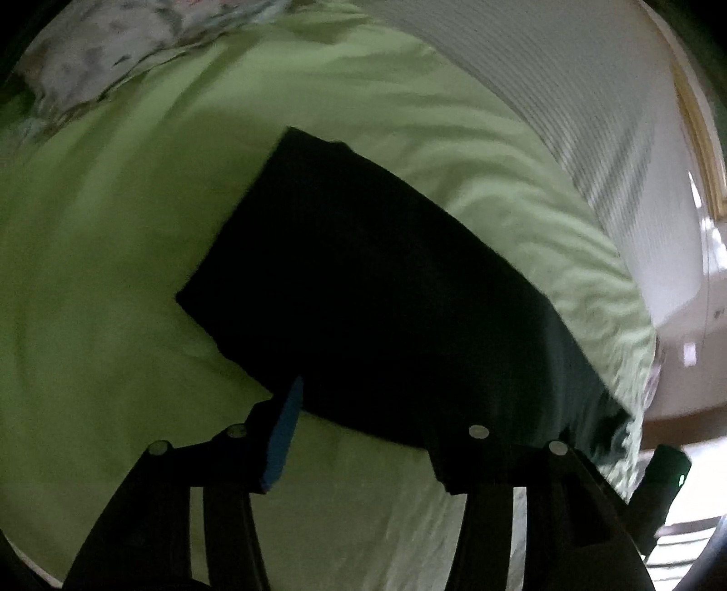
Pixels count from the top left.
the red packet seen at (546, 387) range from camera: not in frame
